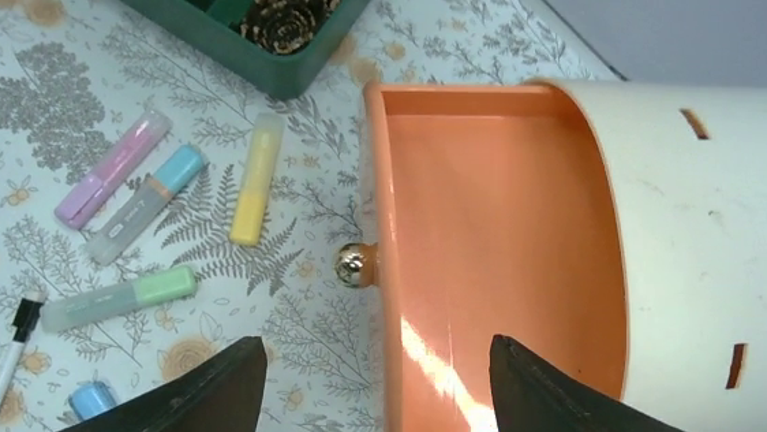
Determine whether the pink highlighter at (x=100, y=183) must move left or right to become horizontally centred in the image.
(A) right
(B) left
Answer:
A
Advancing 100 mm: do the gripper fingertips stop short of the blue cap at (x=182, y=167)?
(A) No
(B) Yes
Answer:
B
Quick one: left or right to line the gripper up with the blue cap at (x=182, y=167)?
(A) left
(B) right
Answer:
A
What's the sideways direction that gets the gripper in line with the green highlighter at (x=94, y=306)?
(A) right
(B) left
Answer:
B
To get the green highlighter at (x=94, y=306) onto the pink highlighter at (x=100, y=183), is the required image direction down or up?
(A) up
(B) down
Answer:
A
